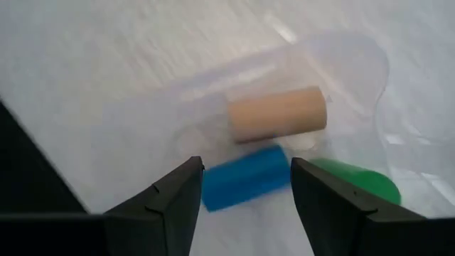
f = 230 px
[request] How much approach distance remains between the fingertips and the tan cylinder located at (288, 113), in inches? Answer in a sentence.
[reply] Projected onto the approach axis, the distance from the fingertips to the tan cylinder located at (288, 113) comes to 1.6 in.
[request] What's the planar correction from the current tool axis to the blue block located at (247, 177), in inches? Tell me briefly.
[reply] It's 0.1 in right and 0.9 in down.
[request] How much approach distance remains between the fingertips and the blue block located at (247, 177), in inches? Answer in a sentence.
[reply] Projected onto the approach axis, the distance from the fingertips to the blue block located at (247, 177) comes to 1.1 in.
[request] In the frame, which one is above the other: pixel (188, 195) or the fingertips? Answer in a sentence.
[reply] The fingertips appear above pixel (188, 195) in the frame.
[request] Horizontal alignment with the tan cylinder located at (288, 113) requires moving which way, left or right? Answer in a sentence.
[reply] With respect to the fingers, the tan cylinder located at (288, 113) is located on the right.
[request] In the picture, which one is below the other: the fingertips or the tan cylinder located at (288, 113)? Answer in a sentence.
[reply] In the picture, the fingertips are below the tan cylinder located at (288, 113).
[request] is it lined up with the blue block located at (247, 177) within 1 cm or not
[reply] no
